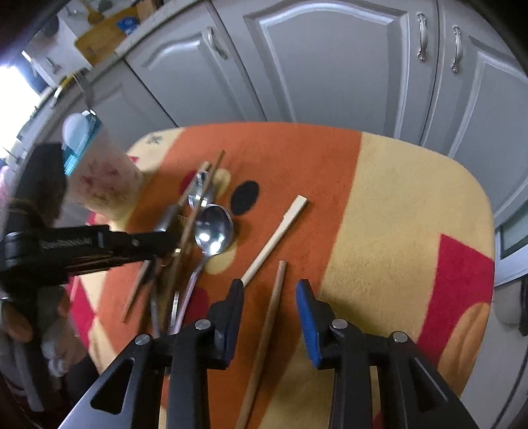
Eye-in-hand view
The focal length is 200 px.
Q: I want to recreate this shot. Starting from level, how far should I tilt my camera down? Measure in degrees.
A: 57°.
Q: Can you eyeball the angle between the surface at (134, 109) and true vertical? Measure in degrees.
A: 1°.
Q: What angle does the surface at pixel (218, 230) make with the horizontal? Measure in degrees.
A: 23°.
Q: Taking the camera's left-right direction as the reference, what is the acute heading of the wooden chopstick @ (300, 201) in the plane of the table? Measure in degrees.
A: 51°.
